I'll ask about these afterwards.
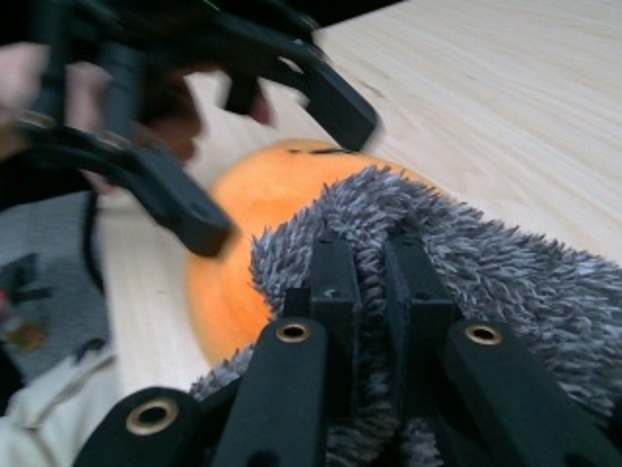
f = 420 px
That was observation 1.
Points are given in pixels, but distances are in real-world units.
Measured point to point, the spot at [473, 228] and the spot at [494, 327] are 2 in apart.
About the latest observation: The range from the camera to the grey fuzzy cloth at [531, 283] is 4 in.
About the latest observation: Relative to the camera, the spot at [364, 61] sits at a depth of 18 in.
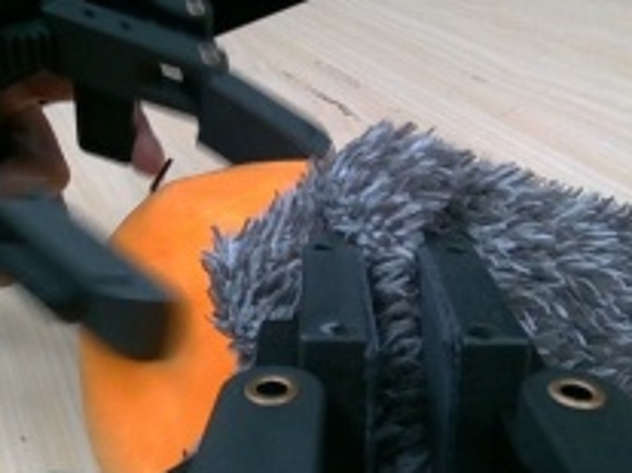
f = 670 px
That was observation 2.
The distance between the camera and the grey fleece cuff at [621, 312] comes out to 4 in.
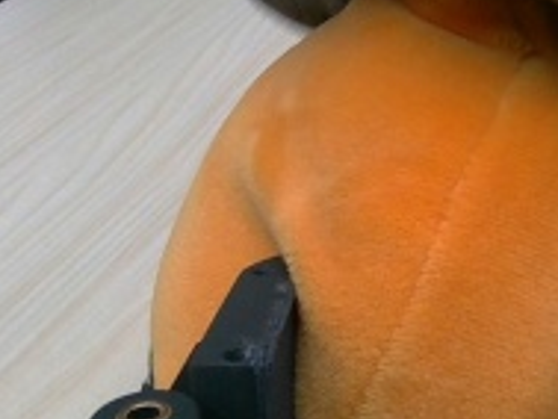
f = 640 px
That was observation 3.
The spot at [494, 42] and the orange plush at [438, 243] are 2 in apart.
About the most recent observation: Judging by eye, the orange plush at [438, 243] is 3 in from the camera.
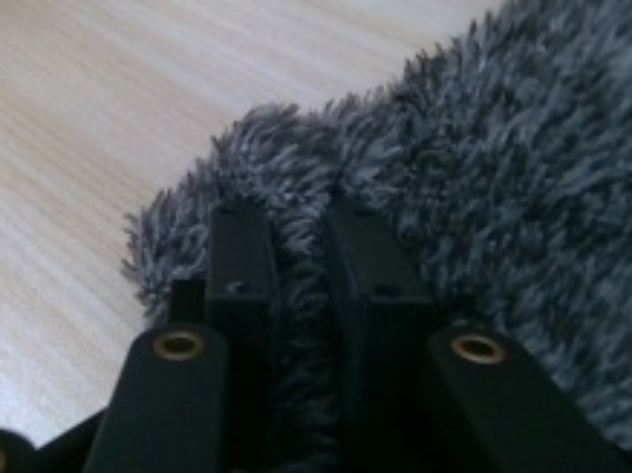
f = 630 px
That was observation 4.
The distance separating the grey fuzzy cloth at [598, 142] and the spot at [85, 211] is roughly 4 in.
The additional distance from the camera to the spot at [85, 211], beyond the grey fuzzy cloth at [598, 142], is 1 in.
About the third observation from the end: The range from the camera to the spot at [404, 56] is 18 in.
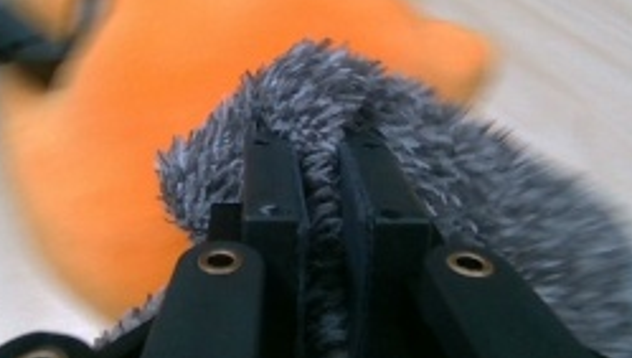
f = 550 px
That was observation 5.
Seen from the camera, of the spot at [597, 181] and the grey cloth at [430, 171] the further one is the spot at [597, 181].
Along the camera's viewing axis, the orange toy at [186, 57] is 5 in out.
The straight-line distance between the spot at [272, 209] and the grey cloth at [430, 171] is 2 in.
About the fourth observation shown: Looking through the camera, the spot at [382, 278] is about 3 in away.
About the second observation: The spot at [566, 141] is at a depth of 14 in.
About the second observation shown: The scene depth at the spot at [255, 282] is 4 in.
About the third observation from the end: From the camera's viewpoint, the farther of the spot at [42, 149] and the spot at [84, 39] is the spot at [84, 39].
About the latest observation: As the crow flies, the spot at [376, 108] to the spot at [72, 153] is 3 in.
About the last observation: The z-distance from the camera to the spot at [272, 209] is 3 in.
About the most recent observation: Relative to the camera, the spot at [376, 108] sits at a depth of 5 in.
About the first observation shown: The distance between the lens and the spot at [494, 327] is 3 in.
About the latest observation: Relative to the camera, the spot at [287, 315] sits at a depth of 3 in.
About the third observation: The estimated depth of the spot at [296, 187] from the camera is 4 in.
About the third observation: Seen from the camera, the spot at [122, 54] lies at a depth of 17 in.
